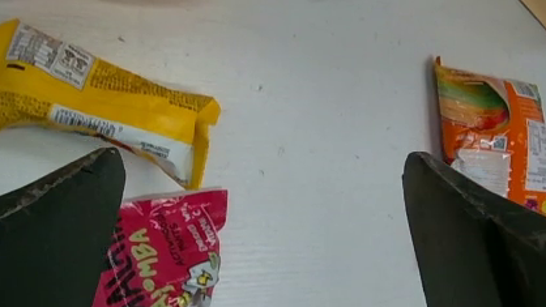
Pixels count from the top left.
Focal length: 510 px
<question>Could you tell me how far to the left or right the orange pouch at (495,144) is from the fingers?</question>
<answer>Right 0.18 metres</answer>
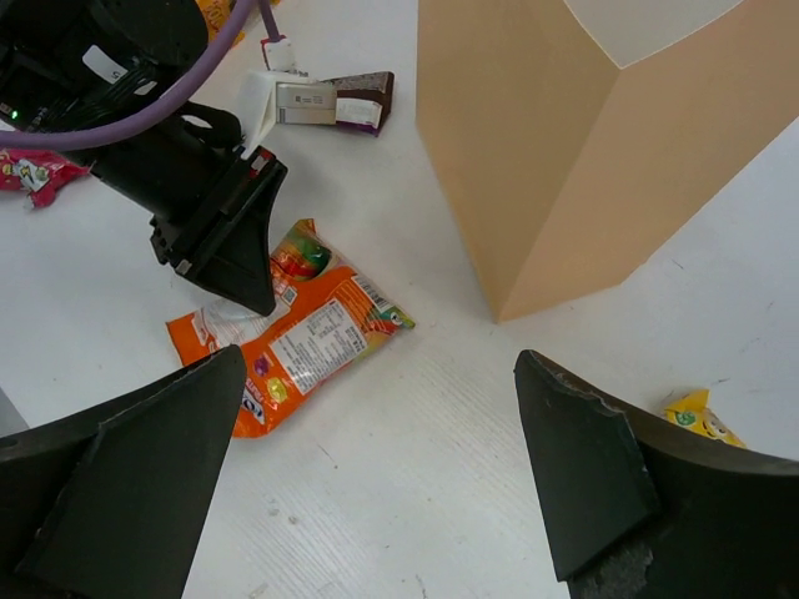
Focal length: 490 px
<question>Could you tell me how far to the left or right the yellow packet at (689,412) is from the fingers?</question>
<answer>Right 0.20 metres</answer>
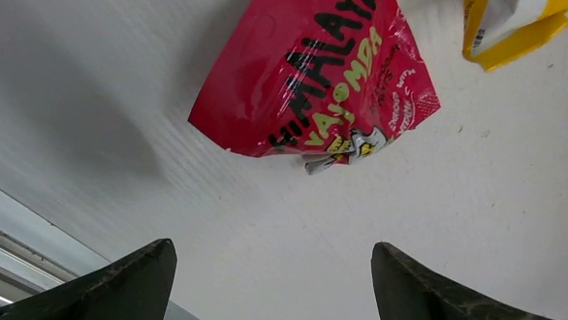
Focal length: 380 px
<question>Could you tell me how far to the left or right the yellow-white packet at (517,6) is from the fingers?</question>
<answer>Right 0.08 metres</answer>
